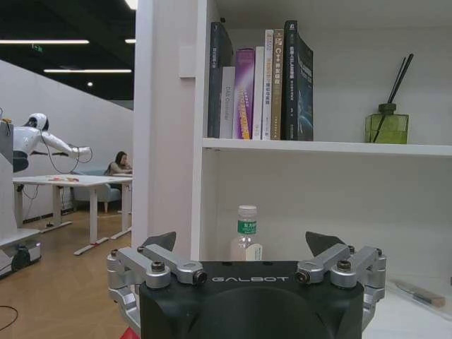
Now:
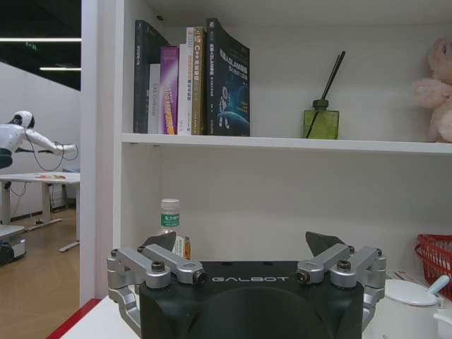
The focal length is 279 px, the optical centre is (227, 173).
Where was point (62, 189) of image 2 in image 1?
[70, 192]
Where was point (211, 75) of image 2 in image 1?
[291, 78]
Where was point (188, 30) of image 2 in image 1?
[267, 32]
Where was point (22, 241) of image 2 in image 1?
[38, 244]
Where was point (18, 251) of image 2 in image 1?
[34, 254]
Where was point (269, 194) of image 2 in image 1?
[331, 200]
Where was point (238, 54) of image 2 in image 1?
[306, 56]
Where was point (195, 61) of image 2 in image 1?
[276, 64]
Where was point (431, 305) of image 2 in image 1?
out of view
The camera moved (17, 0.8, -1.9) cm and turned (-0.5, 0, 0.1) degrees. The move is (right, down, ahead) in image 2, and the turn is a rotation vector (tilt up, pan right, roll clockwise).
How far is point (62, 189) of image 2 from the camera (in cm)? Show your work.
In image 1: (70, 192)
Lens distortion: small
Corrected for the turn = (70, 192) rotated by (0.5, 0, -0.1) degrees = (70, 190)
Disparity in x = 70 - 62 = 8 px, too small to triangulate
Depth ~ 499.8 cm
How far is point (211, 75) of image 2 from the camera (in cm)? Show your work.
In image 1: (291, 78)
Lens distortion: small
Corrected for the turn = (291, 78) rotated by (0.5, 0, -0.1) degrees = (291, 75)
Disparity in x = 291 - 211 = 80 px
Pixels from centre = 291 - 227 = 64 px
Depth = (focal length * move right - pixels from centre * move ahead) / disparity = (279 * 17 - 64 * (-1.9)) / 80 = (4743 - (-121.6)) / 80 = 4864.6 / 80 = 60.8 cm
